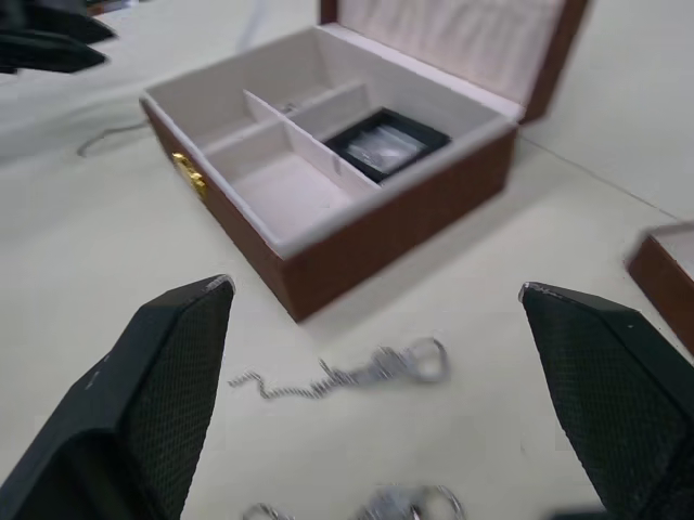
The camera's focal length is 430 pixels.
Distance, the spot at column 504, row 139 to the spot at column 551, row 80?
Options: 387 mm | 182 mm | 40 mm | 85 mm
40 mm
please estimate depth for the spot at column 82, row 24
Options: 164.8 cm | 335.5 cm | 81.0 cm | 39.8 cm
39.8 cm
